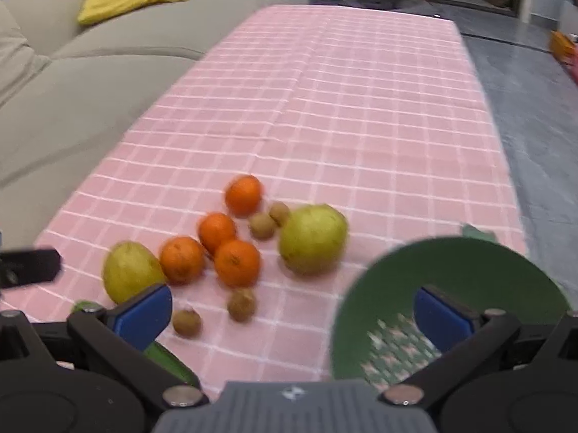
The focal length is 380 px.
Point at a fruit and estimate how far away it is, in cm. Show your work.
Pixel: (312, 239)
Edges: (313, 204), (313, 276)
Apparent size = 276 - 204 = 72 px
Real size ≈ 6.8 cm
Depth = focal length · real size / apparent size = 380 · 6.8 / 72 = 35.9 cm
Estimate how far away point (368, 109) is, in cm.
58.0
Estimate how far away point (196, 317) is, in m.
0.316
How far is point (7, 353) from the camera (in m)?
0.064
